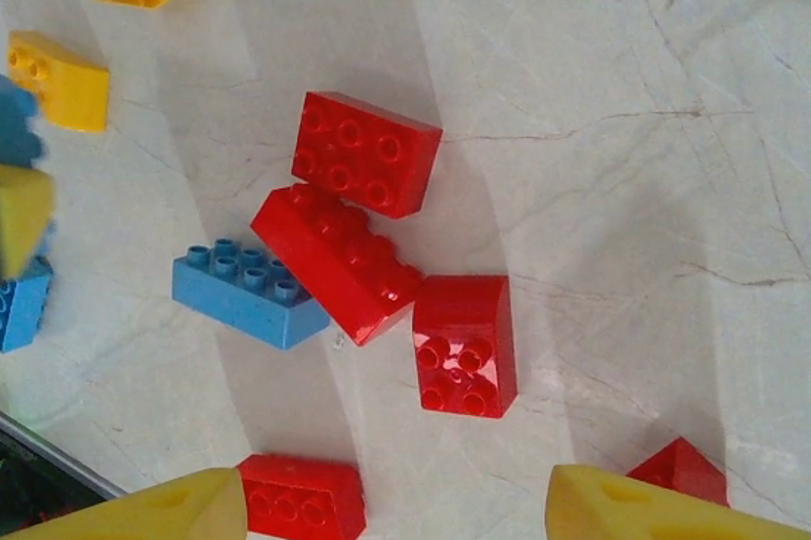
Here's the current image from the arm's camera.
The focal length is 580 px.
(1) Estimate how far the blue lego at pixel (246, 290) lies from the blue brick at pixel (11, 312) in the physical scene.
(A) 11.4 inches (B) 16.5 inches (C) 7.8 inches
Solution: (C)
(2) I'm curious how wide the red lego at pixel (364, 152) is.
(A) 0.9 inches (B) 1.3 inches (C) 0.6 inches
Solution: (B)
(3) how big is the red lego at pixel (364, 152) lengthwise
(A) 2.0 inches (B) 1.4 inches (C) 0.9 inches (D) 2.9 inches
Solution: (A)
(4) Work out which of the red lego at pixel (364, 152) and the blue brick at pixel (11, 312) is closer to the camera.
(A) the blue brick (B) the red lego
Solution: (B)
